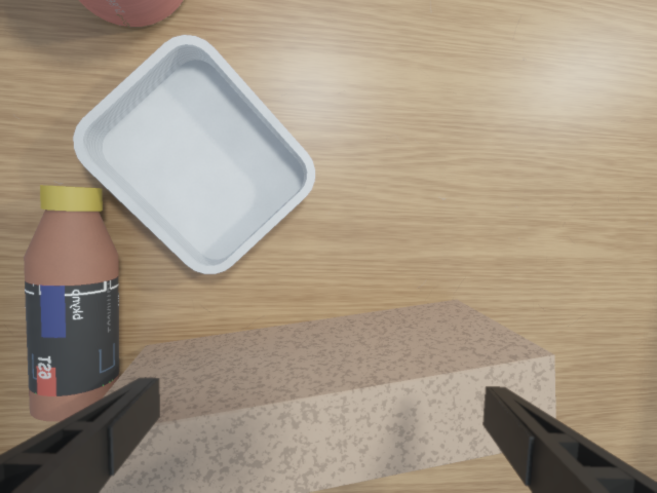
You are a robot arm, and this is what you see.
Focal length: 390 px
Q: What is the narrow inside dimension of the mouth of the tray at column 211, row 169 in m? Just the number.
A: 0.089
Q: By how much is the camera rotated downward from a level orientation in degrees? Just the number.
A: 79
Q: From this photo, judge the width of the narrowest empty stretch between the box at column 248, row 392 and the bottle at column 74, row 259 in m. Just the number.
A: 0.011
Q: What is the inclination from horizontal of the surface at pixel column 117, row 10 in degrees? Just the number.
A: 90
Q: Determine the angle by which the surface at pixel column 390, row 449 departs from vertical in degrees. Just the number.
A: 90
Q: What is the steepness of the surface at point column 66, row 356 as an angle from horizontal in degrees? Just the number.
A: 14
